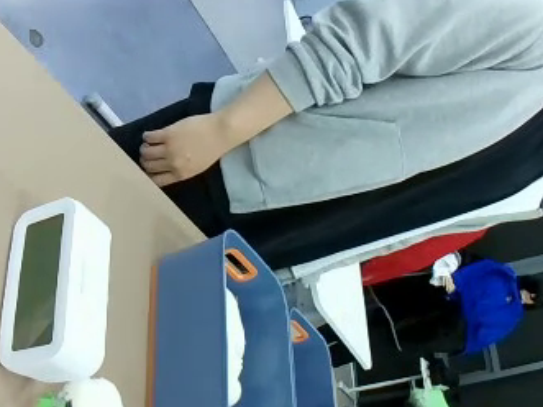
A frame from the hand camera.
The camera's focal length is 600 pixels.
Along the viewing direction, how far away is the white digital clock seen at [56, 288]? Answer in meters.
0.415 meters
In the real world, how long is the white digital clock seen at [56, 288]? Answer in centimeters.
13.9 centimeters
